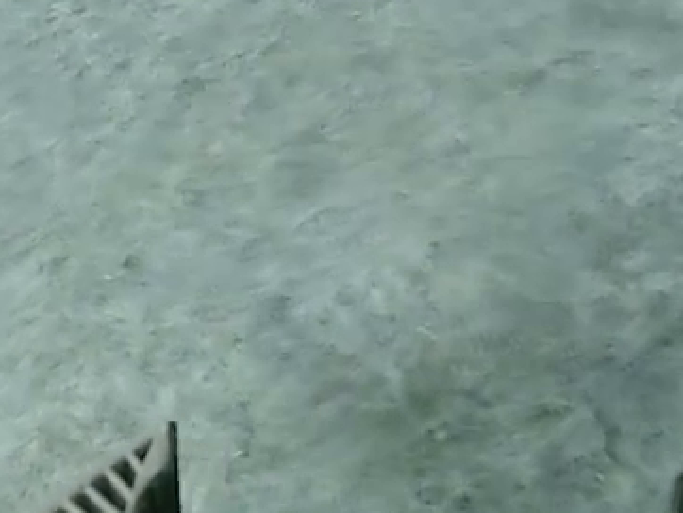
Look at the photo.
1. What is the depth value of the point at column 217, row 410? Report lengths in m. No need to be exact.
I'd estimate 0.23 meters.
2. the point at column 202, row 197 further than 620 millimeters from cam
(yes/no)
no
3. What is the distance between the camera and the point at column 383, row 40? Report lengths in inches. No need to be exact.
Maybe 11 inches.
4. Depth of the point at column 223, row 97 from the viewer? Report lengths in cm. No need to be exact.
Its depth is about 28 centimeters.
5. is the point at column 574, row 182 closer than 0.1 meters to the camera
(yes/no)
no
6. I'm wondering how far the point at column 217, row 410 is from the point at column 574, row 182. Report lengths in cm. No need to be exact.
They're about 11 centimeters apart.
